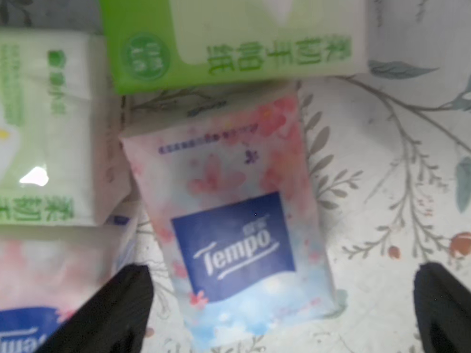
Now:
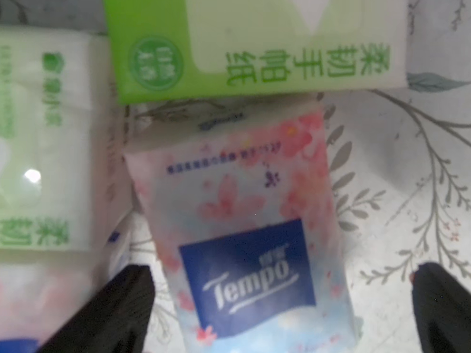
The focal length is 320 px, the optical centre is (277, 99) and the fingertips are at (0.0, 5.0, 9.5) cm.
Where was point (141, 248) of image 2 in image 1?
[142, 229]
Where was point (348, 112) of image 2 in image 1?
[324, 99]
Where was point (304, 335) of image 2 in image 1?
[287, 298]
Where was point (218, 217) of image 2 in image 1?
[205, 191]
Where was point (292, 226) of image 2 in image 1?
[271, 198]
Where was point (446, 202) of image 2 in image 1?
[418, 180]
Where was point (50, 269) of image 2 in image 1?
[69, 245]
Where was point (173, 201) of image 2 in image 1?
[165, 178]
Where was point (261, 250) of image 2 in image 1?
[244, 221]
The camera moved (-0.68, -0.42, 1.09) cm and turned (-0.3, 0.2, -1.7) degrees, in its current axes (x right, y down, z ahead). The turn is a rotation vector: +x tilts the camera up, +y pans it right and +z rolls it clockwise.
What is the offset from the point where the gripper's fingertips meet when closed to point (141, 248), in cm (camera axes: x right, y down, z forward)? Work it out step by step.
In image 1: (142, 229)
Lens distortion: small
With the camera's turn undone = (142, 229) rotated by (0.3, -0.2, 1.7) degrees = (137, 223)
Shift in y = 223 − 248 = -25 px
Pixels from centre = 223 − 99 = 124 px
Depth = (focal length × move down − pixels from centre × move ahead) ÷ shift = (320 × (-0.42) − 124 × 1.09) ÷ (-25) = (-134.4 − 135.16) ÷ (-25) = -269.56 ÷ (-25) = 10.8 cm
Right of the camera ≈ -4.6 cm
Down from the camera ≈ 4.7 cm
Offset = (right, down, depth) − fingertips = (-4.6, 4.7, 10.8) − (0.0, 5.0, 9.5) = (-4.6, -0.3, 1.3) cm
If I closed now, would that point be between the fingertips? maybe
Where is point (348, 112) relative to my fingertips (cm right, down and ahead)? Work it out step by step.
In image 1: (324, 99)
Lens distortion: small
With the camera's turn undone = (324, 99) rotated by (0.3, -0.2, 1.7) degrees = (323, 99)
Shift in x = 323 − 348 = -25 px
Pixels from centre = 323 − 277 = 46 px
Depth = (focal length × move right − pixels from centre × move ahead) ÷ shift = (320 × (-0.68) − 46 × 1.09) ÷ (-25) = (-217.6 − 50.14) ÷ (-25) = -267.74 ÷ (-25) = 10.7 cm
Right of the camera = (x − centre x) × depth ÷ focal length = (348 − 277) × 10.7 ÷ 320 = 2.4 cm
Down from the camera = (y − centre y) × depth ÷ focal length = (112 − 99) × 10.7 ÷ 320 = 0.4 cm
Offset = (right, down, depth) − fingertips = (2.4, 0.4, 10.7) − (0.0, 5.0, 9.5) = (2.4, -4.6, 1.2) cm
If I closed now, would that point be between the fingertips? no
